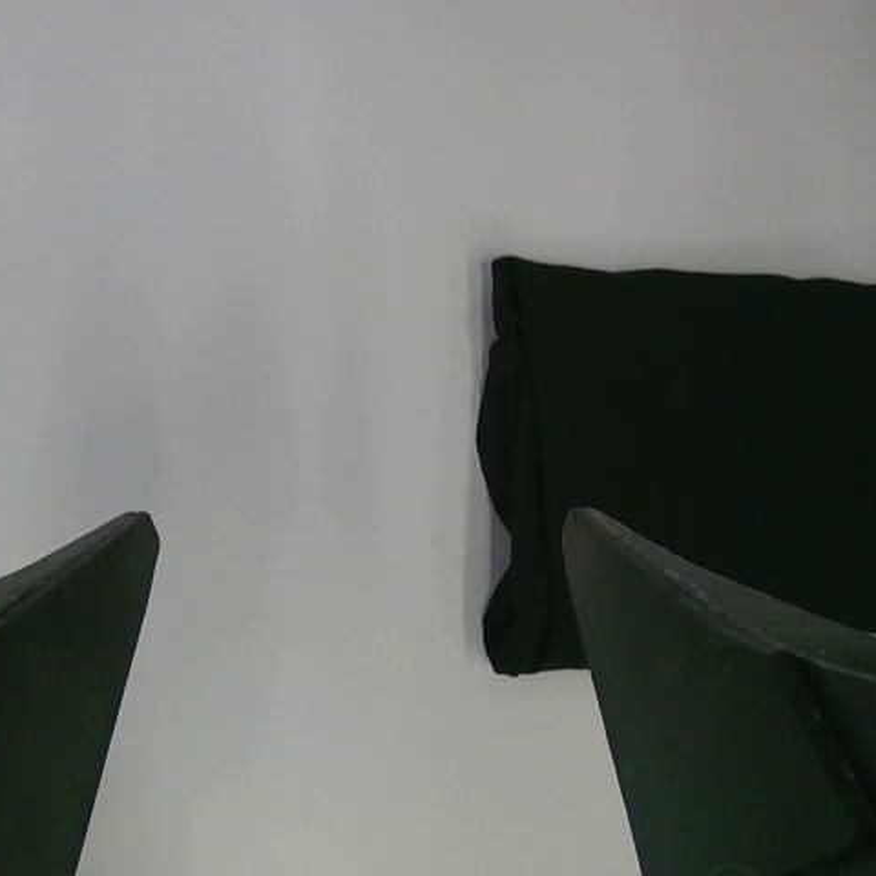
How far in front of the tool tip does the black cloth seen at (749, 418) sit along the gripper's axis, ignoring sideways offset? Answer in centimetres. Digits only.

19.8

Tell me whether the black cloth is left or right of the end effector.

right

